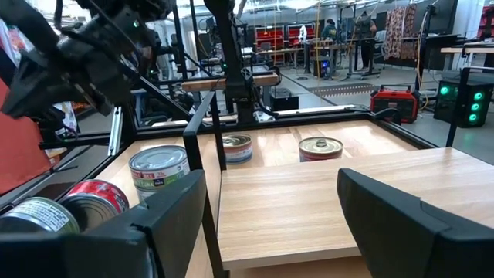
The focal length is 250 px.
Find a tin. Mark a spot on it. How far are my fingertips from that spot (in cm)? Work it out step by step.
Where the fingertips would meet: pixel (272, 182), depth ≈ 10.9 cm
Tin: pixel (318, 147), depth ≈ 48.9 cm
Forward = object depth − fingertip depth = 48.9 − 10.9 = 38.0 cm
Right of the fingertips ≈ 12.6 cm
Down from the fingertips ≈ -0.2 cm
Straight-line distance = √(forward² + right² + down²) = √(38.0² + 12.6² + (-0.2)²) = 40.0 cm
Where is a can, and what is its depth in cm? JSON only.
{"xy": [95, 201], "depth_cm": 32.5}
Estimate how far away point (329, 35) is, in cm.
400.4
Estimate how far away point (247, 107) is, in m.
0.761
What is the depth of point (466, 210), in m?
0.281
